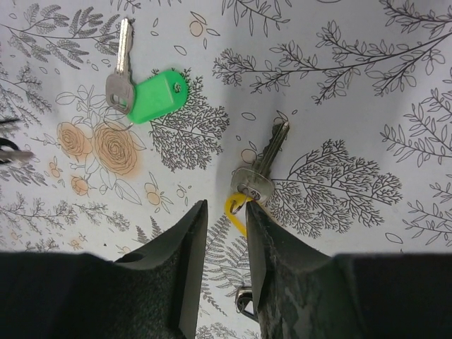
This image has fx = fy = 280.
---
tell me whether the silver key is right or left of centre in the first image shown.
left
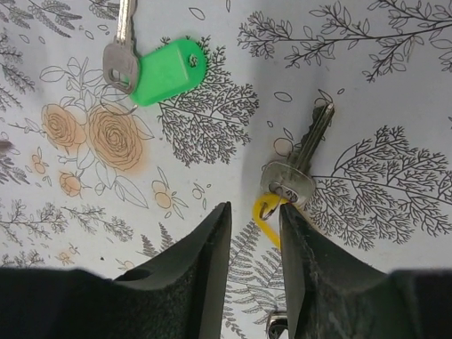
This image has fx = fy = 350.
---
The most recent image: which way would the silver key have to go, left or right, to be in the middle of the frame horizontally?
right
